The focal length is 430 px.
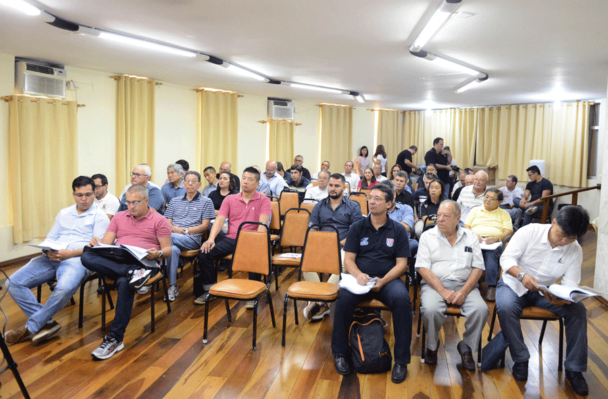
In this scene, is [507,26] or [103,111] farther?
[103,111]

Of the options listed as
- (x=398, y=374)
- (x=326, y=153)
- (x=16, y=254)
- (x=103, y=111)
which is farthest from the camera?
(x=326, y=153)

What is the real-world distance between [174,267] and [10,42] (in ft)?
11.1

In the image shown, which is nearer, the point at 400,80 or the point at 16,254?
the point at 16,254

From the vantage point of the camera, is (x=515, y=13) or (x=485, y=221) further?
(x=485, y=221)

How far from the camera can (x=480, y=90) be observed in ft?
27.9

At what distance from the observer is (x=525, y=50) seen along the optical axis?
16.7ft

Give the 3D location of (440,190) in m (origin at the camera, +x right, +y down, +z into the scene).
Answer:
(1.61, -0.11, 5.02)

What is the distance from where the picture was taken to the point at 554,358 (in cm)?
324

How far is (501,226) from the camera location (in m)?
4.54

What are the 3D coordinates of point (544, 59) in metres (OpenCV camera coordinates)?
(3.13, -1.82, 5.57)

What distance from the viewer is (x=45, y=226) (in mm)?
6102

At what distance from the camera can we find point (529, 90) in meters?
8.45

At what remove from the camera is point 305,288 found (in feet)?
11.0

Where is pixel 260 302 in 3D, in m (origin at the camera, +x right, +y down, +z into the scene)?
(-0.45, 1.06, 4.39)

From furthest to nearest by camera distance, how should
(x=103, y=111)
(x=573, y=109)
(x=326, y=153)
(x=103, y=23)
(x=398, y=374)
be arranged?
(x=326, y=153), (x=573, y=109), (x=103, y=111), (x=103, y=23), (x=398, y=374)

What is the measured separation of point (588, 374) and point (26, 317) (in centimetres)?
464

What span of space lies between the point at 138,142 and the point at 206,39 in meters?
3.29

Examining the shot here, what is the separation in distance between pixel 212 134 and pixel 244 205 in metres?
4.65

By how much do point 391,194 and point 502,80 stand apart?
5.10 metres

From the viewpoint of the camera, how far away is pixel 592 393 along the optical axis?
2.79m

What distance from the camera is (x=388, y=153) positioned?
13211mm

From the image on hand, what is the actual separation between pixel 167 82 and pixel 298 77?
8.36 feet
